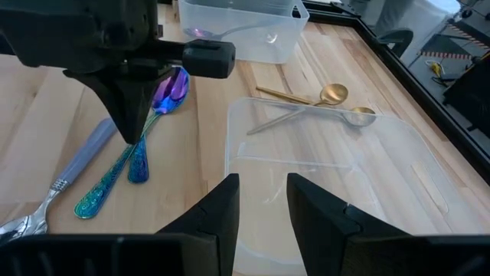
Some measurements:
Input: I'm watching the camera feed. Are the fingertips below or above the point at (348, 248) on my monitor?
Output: In the camera image, the fingertips are above the point at (348, 248).
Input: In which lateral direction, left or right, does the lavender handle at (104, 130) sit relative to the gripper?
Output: Left!
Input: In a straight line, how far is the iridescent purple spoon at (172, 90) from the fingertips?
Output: I estimate 22.4 cm.
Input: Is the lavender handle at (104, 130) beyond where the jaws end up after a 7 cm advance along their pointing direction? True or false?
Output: true
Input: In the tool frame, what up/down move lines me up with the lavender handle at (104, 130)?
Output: It's 2.9 cm down in the gripper's frame.
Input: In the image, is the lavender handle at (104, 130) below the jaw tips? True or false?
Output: False.
